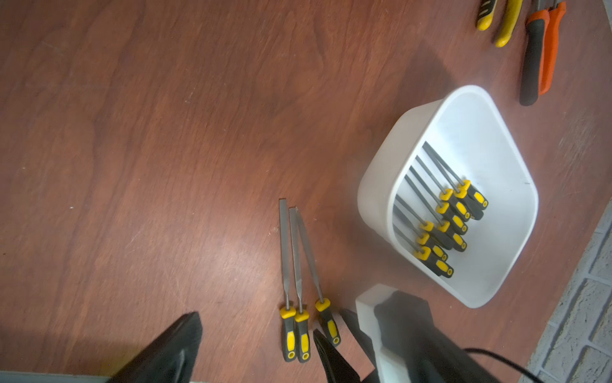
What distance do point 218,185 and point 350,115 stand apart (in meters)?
0.15

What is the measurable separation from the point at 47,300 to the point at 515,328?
790 mm

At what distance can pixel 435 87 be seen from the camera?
264 millimetres

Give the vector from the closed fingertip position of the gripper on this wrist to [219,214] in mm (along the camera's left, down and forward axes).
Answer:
(76, -35, 103)

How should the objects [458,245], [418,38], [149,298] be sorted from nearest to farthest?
1. [149,298]
2. [418,38]
3. [458,245]

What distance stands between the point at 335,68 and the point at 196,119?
139 mm

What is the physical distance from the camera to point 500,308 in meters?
0.45

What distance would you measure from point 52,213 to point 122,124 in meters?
0.08

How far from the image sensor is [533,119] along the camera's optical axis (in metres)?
0.35

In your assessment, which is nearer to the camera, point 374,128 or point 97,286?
point 97,286

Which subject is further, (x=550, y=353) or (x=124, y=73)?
(x=550, y=353)

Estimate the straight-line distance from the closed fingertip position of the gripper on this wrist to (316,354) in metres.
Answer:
0.03

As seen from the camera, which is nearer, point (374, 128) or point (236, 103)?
point (236, 103)

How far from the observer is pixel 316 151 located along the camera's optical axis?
0.729 feet

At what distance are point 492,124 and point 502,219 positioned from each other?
15.9 cm

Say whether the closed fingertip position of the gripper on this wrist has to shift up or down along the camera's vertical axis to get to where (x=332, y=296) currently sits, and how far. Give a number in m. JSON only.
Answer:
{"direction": "down", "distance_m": 0.066}

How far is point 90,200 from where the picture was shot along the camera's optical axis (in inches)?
6.39

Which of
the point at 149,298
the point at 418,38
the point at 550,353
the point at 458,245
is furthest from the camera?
the point at 550,353

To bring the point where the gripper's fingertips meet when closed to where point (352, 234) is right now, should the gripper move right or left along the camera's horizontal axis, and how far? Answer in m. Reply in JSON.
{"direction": "right", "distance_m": 0.062}

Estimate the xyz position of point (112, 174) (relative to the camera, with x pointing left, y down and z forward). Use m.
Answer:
(0.144, -0.017, 0.164)

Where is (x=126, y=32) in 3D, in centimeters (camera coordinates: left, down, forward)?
(12.3, -11.0, 15.2)

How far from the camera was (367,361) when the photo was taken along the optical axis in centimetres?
31.8

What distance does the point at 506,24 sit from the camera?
0.27 m

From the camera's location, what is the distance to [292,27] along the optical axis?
0.19 metres

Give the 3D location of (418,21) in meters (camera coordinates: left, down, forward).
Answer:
(-0.129, -0.182, 0.237)

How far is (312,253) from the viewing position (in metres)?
0.24
